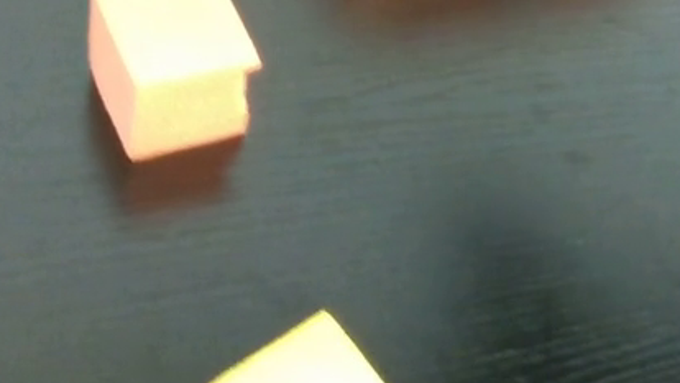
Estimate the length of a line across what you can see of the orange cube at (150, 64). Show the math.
Actual span ≈ 5.1 cm
Opposite edges: (95, 79), (249, 40)
Span in the image = √((249 - 95)² + (79 - 40)²) = 159 px
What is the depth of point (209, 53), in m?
0.289
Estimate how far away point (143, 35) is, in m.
0.286
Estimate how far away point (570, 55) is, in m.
0.393
